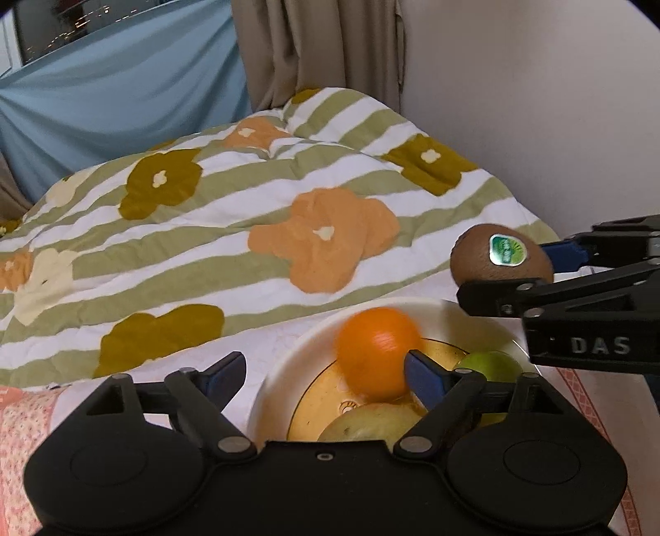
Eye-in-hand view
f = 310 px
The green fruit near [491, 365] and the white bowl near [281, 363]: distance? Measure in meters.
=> 0.128 m
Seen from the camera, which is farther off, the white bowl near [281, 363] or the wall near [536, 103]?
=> the wall
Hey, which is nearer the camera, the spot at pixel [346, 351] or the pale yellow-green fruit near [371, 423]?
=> the pale yellow-green fruit near [371, 423]
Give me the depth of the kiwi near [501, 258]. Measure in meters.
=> 0.140 m
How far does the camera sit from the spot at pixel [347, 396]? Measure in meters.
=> 0.199 m
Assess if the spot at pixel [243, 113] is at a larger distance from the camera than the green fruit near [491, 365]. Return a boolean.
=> true
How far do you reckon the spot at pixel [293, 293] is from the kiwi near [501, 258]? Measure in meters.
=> 0.382 m
